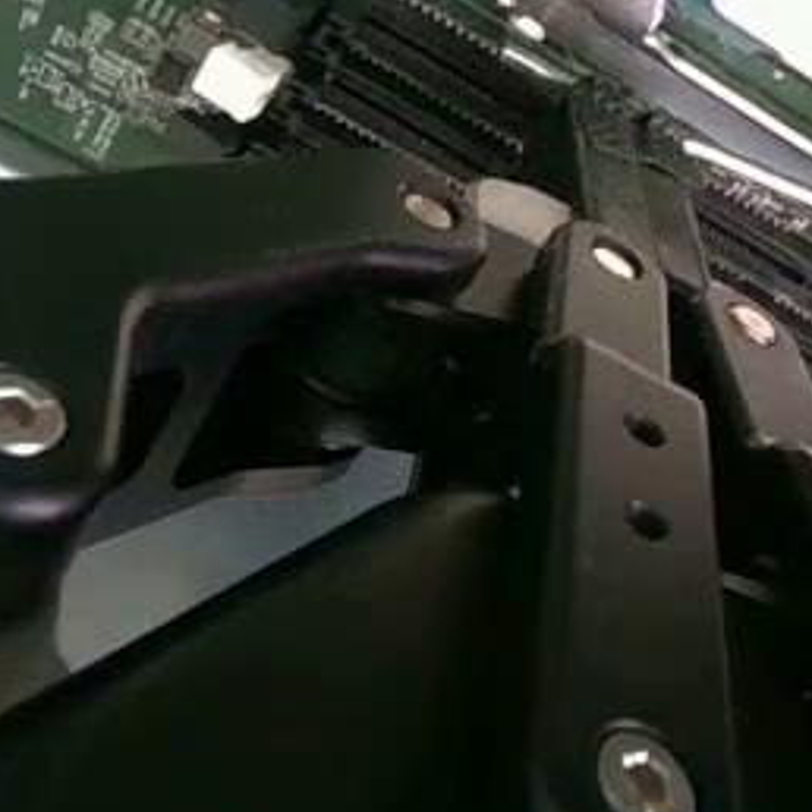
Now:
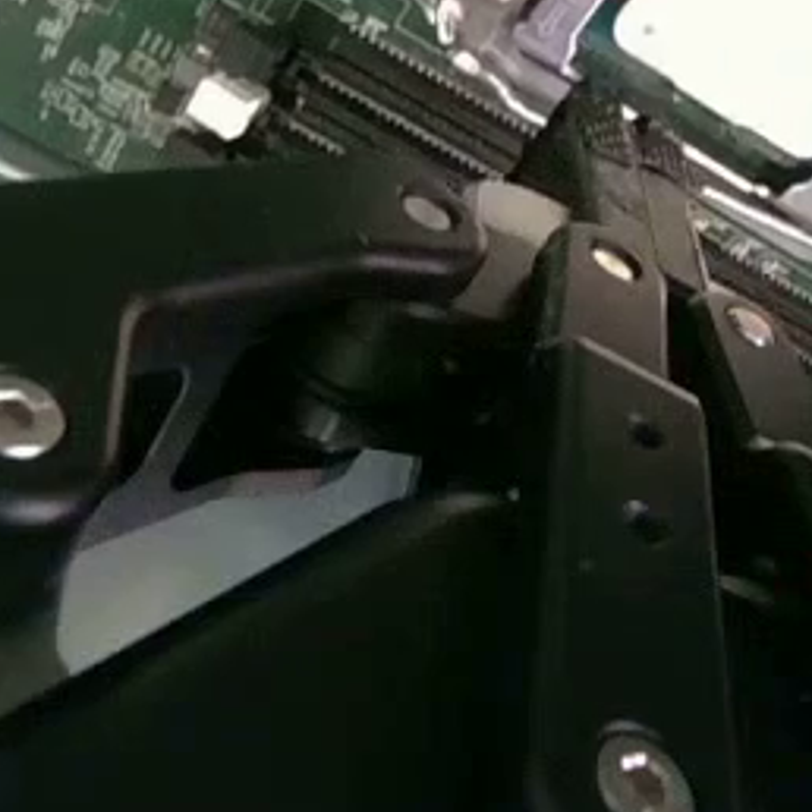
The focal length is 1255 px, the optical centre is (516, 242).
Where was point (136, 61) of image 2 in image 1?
[133, 29]
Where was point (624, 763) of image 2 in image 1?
on the gripper
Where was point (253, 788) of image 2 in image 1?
on the gripper
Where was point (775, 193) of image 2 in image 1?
out of view
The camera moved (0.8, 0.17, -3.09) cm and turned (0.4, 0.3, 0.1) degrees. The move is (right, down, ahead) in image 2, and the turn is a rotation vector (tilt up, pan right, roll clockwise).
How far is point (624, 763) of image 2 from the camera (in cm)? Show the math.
Match in image 1: it moves with the camera, so can't triangulate
Depth by eye: about 6.3 cm
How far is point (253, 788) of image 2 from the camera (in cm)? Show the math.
Match in image 1: it moves with the camera, so can't triangulate
Depth by eye: about 6.1 cm
